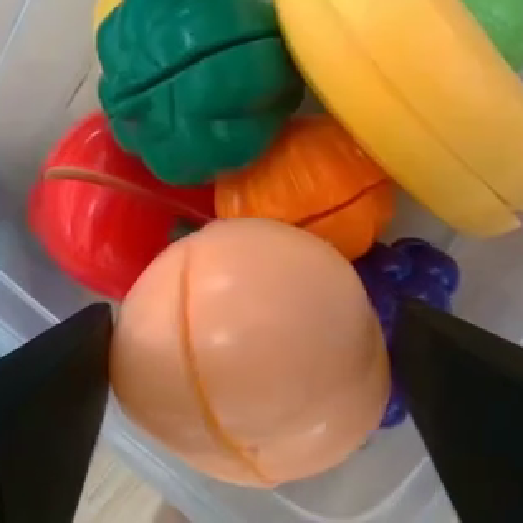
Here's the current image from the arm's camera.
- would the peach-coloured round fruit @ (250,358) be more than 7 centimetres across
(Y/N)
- N.
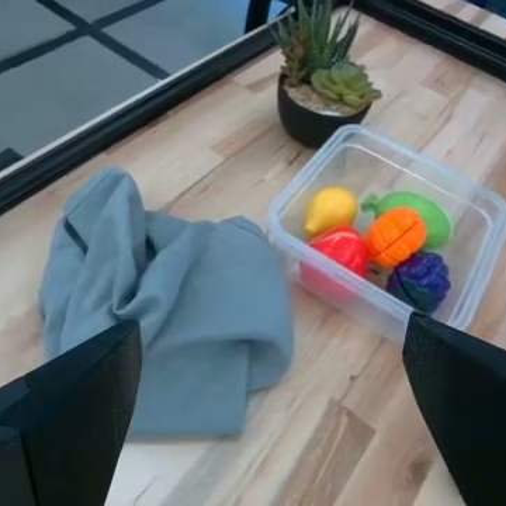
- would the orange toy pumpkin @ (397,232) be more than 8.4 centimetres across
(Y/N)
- N.
